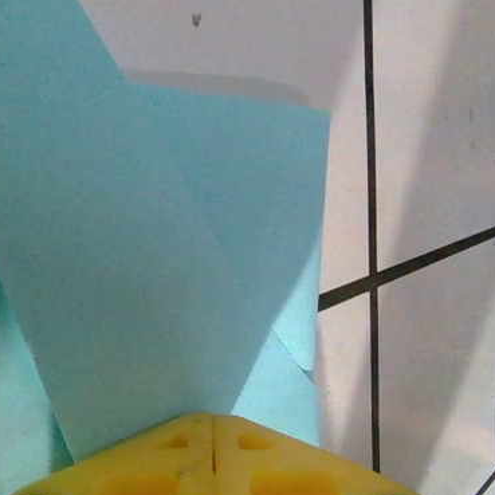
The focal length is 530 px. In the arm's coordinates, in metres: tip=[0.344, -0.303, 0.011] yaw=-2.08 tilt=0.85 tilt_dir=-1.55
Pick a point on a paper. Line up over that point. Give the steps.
Paper: pixel (109, 232)
Going straight down, the gripper lands at: (195, 436)
Gap right in the picture ≈ -0.022 m
Gap up in the picture ≈ 0.038 m
Picture right, in the arm's axes = (cos(yaw), sin(yaw)) = (cos(-2.08), sin(-2.08)) = (-0.487, -0.873)
Picture up, in the arm's axes = (-sin(yaw), cos(yaw)) = (0.873, -0.487)
Move = gap right × picture right + gap up × picture up = -0.022 × (-0.487, -0.873) + 0.038 × (0.873, -0.487) = (0.044, 0.001) m
Goal = tip + move = (0.344, -0.303) + (0.044, 0.001) = (0.388, -0.302) m
Length of the move = √(0.044² + 0.001²) = 0.044 m
Lined up to begin with (within 0.02 m)? 0.044 ≥ 0.02, so no
